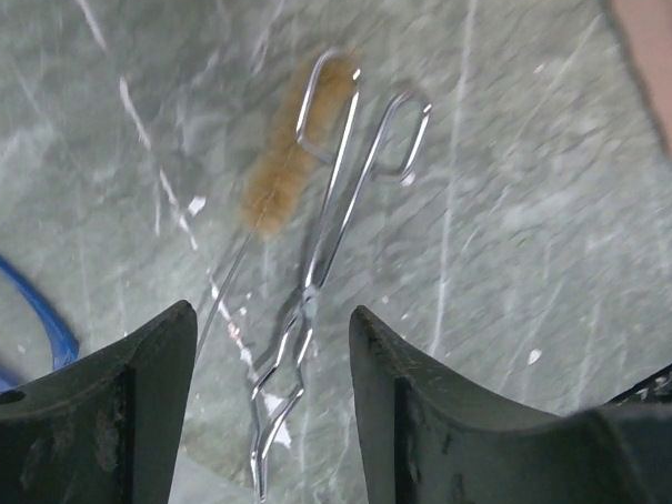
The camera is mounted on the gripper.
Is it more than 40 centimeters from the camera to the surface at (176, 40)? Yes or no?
no
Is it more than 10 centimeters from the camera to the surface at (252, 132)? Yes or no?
yes
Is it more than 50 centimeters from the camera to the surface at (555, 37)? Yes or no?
no
